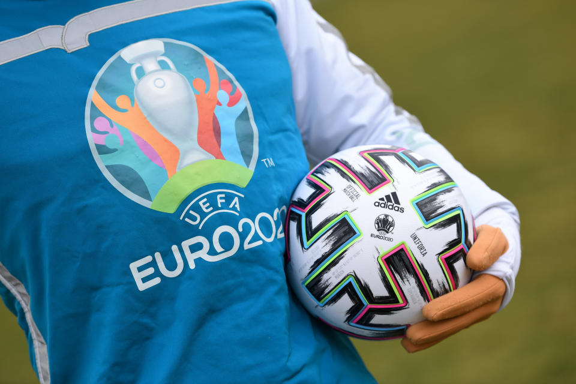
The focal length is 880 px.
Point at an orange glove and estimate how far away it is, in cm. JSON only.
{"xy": [464, 297], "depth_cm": 101.4}
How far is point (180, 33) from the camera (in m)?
0.966
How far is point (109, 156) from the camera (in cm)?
90.2
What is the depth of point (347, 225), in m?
1.000
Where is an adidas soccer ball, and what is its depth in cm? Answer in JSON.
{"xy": [376, 240], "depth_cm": 99.3}
